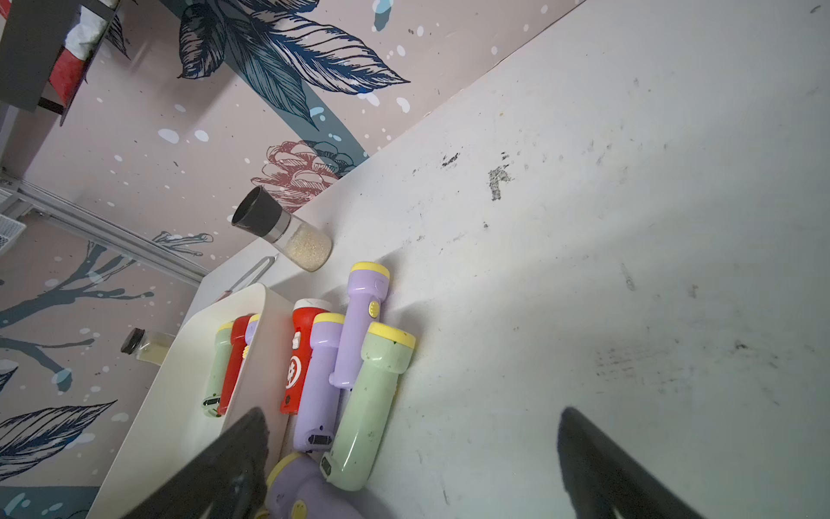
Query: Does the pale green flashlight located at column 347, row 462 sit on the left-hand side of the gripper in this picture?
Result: yes
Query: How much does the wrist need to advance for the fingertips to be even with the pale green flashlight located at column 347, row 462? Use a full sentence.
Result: The fingertips would draw level with the pale green flashlight located at column 347, row 462 after a forward move of 7.1 centimeters.
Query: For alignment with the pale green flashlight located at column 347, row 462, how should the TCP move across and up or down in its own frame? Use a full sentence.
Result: In the end effector's frame, pointing the fingers straight at the pale green flashlight located at column 347, row 462 calls for a shift of 5.1 centimeters to the left and 14.3 centimeters down.
